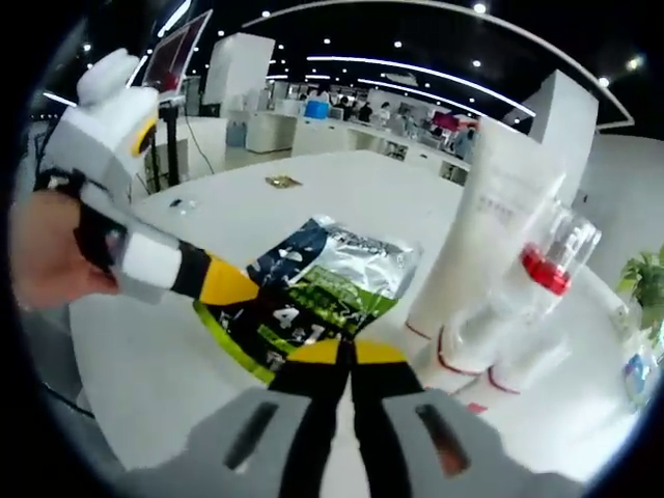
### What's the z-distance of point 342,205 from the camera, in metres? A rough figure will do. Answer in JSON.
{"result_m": 0.4}

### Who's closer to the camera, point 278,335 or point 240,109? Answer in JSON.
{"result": "point 278,335"}

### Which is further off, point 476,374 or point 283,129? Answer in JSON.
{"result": "point 283,129"}

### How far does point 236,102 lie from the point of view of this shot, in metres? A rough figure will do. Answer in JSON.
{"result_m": 3.1}

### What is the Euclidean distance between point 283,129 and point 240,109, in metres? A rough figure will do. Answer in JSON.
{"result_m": 1.1}

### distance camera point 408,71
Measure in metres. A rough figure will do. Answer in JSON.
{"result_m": 3.8}

